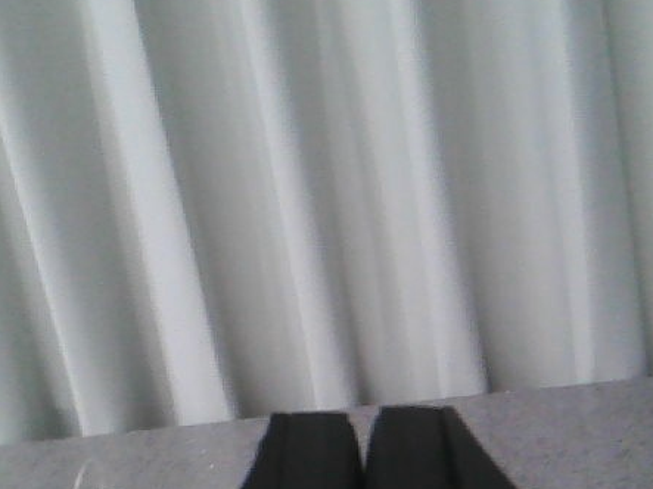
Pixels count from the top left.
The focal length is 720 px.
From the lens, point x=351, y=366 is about 75cm away.
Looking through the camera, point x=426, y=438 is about 10cm away.
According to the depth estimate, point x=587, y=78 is 65cm from the camera.
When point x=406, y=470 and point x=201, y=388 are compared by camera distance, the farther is point x=201, y=388.
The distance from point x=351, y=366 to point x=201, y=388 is 16cm.
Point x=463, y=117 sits 69cm from the camera.
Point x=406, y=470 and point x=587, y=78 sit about 62cm from each other.
